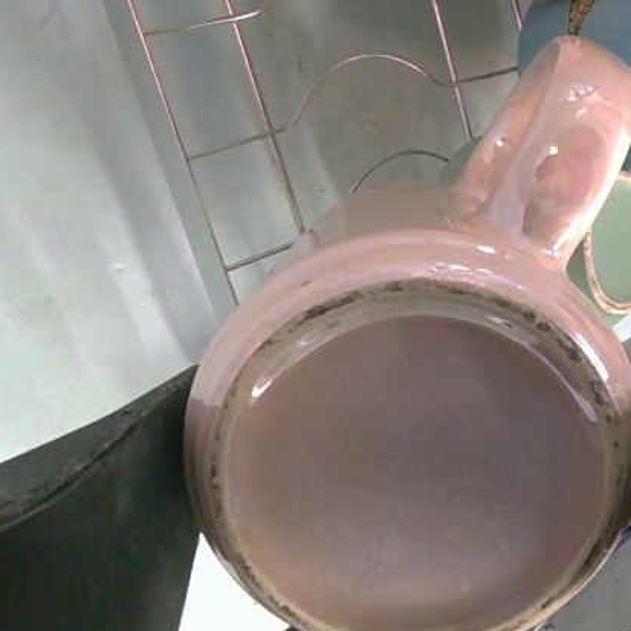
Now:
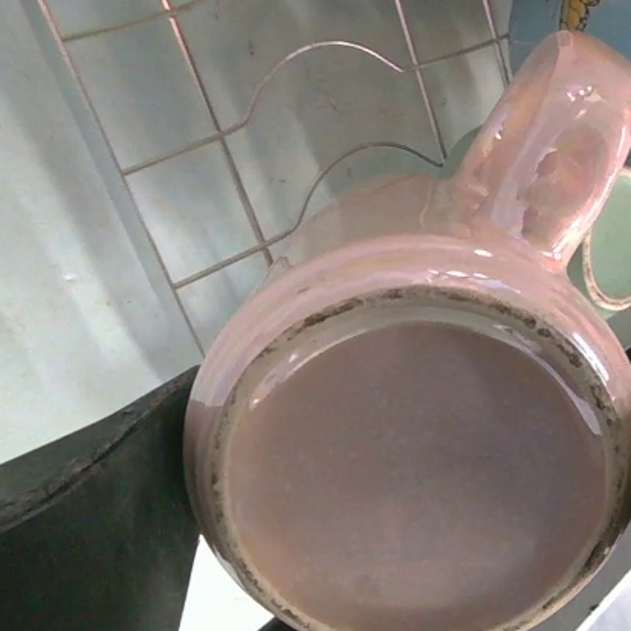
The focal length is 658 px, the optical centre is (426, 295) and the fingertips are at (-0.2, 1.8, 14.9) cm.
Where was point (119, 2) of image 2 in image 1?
[186, 14]
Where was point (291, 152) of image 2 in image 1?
[334, 154]
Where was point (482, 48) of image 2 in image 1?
[514, 71]
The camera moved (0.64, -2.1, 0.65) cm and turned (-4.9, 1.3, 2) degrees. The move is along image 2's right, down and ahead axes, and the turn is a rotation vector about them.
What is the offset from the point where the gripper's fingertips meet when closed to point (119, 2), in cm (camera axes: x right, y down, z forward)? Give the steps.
Match in image 1: (186, 14)
Lens distortion: small
Corrected for the turn = (186, 14) rotated by (4.9, -1.3, -2) degrees = (147, -49)
Parallax in y = -49 - 2 = -51 px
Pixels from centre = -49 - 295 = -344 px
Depth = (focal length × move down - pixels from centre × move ahead) / parallax = (658 × (-2.1) - (-344) × 0.65) / (-51) = (-1381.8 - (-223.6)) / (-51) = -1158.2 / (-51) = 22.7 cm
Right of the camera = (x - centre x) × depth / focal length = (119 - 426) × 22.7 / 658 = -10.6 cm
Down from the camera = (y - centre y) × depth / focal length = (2 - 295) × 22.7 / 658 = -10.1 cm
Offset = (right, down, depth) - fingertips = (-10.6, -10.1, 22.7) - (-0.2, 1.8, 14.9) = (-10.4, -11.9, 7.8) cm
Between the fingers? no
